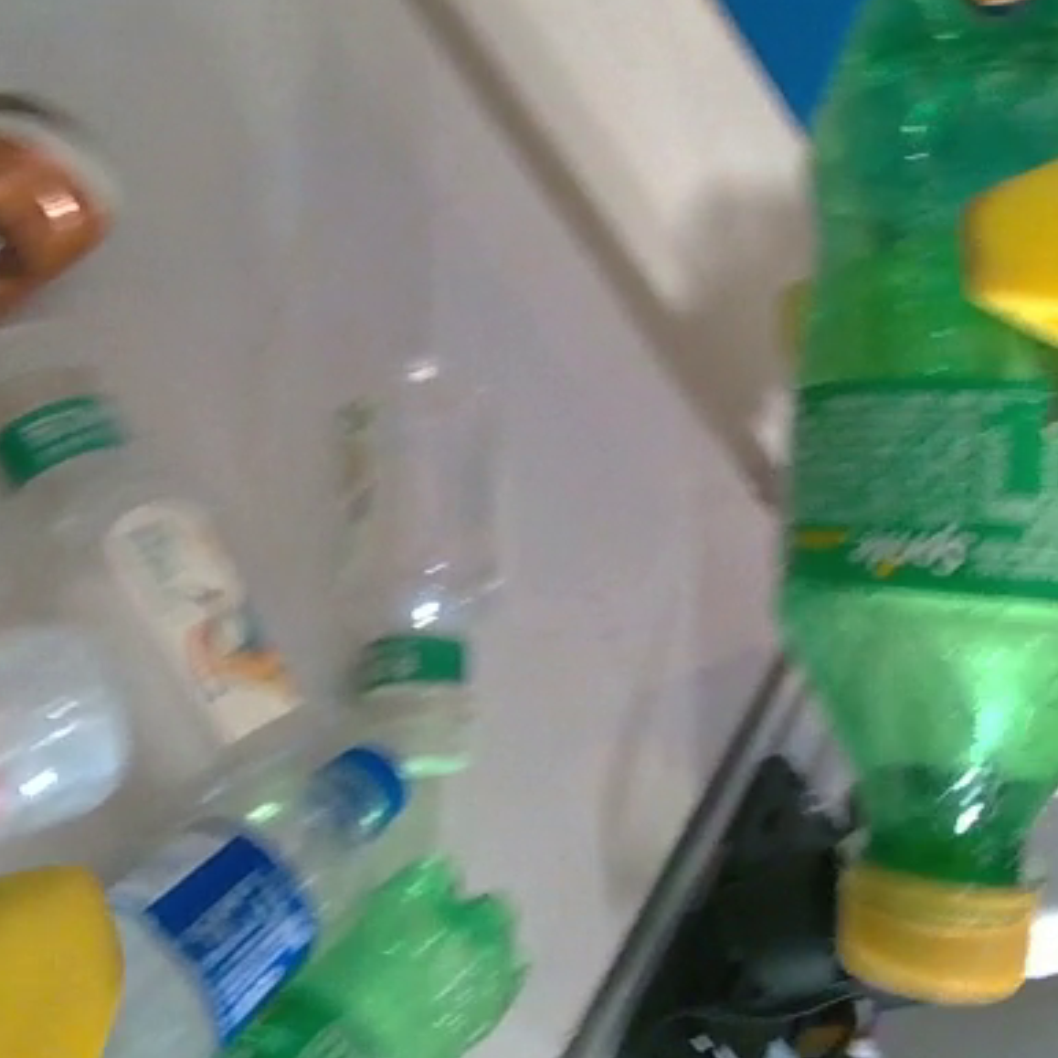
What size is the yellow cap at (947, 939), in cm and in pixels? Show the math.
Actual size ≈ 2.9 cm
Edges: (839, 923), (1026, 952)
Size in the image = √((1026 − 839)² + (952 − 923)²) = 189 px
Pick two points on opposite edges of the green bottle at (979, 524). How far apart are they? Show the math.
Actual size ≈ 15.1 cm
Edges: (946, 997), (1015, 10)
Size in the image = √((1015 − 946)² + (997 − 10)²) = 989 px
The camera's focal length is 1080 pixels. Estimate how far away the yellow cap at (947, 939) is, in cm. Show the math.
Depth = focal length × actual size ÷ size in the image = 1080 × 2.9 ÷ 189 = 16.6 cm
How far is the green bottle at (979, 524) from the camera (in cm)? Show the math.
Depth = focal length × actual size ÷ size in the image = 1080 × 15.1 ÷ 989 = 16.5 cm
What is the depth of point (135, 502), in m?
0.328
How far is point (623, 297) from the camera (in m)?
0.679
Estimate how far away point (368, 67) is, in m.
0.582
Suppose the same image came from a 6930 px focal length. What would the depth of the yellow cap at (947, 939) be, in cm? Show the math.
Depth = focal length × actual size ÷ size in the image = 6930 × 2.9 ÷ 189 = 106.3 cm
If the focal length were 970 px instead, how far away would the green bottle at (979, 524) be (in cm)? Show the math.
Depth = focal length × actual size ÷ size in the image = 970 × 15.1 ÷ 989 = 14.8 cm
